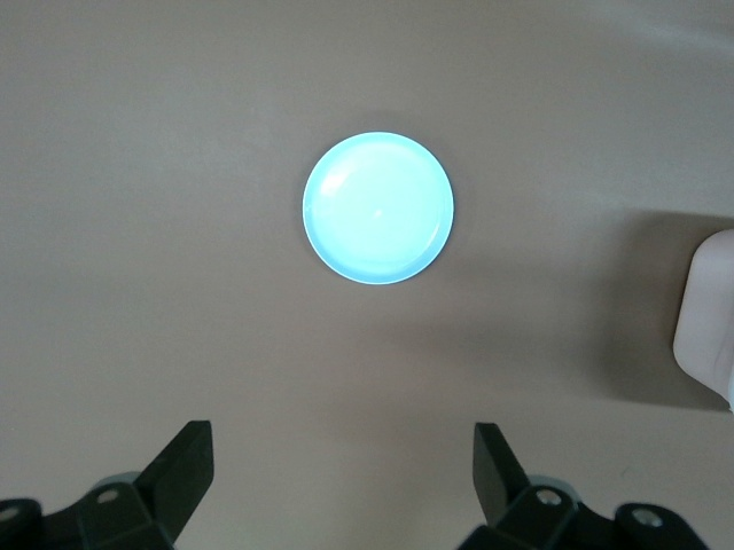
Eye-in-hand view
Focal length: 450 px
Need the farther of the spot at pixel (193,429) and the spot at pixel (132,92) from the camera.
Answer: the spot at pixel (132,92)
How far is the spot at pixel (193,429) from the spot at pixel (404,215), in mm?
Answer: around 447 mm
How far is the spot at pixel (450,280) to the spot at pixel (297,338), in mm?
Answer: around 216 mm
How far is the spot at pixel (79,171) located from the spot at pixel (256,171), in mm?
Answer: around 227 mm
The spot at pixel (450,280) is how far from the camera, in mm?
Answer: around 580 mm
